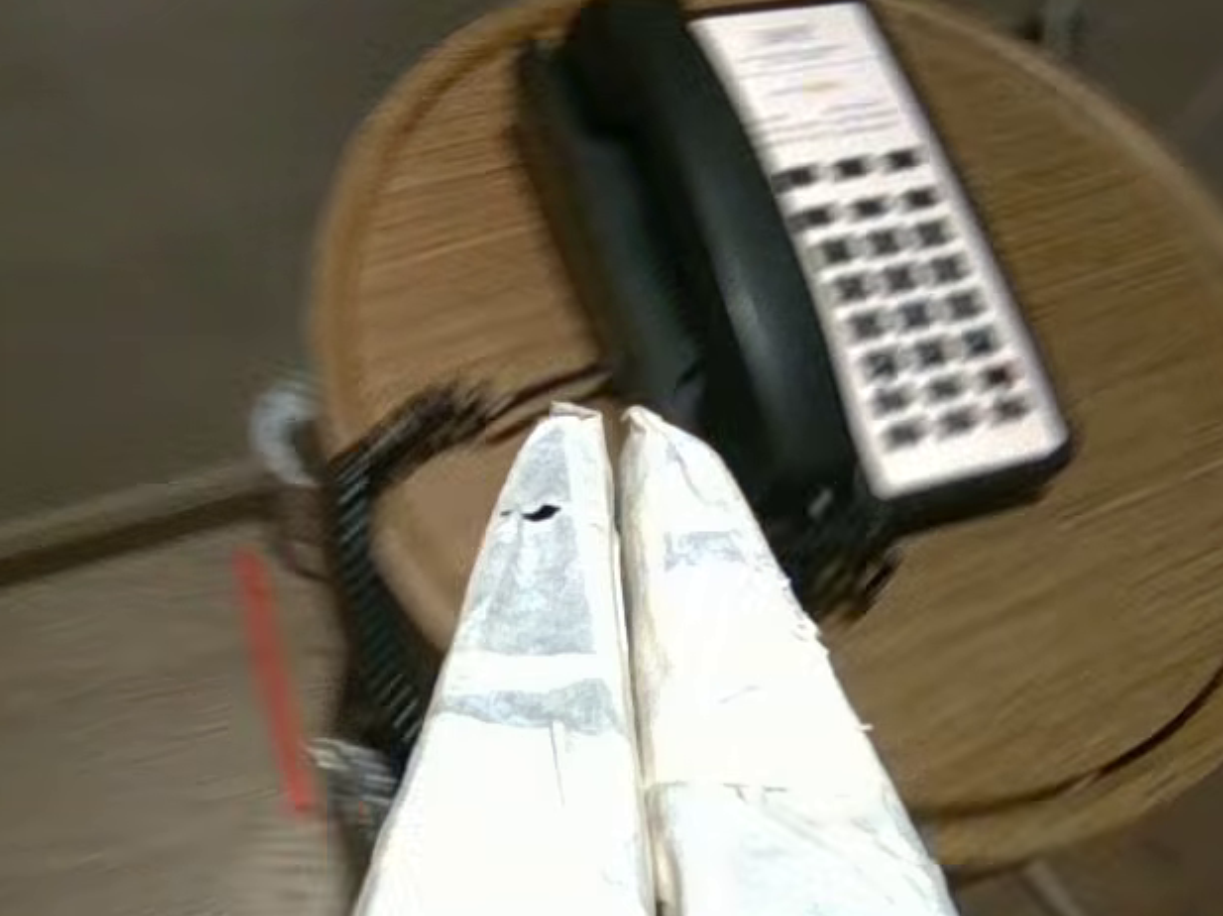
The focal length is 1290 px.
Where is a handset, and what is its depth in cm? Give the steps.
Position in the image: (649, 86)
Opposite edges: (664, 261), (781, 217)
Apparent size = √((781 - 664)² + (261 - 217)²) = 125 px
Real size ≈ 4.1 cm
Depth = focal length × real size / apparent size = 1290 × 4.1 / 125 = 42.3 cm
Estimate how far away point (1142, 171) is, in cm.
55.7
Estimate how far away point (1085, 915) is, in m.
1.03
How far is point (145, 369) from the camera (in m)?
0.88
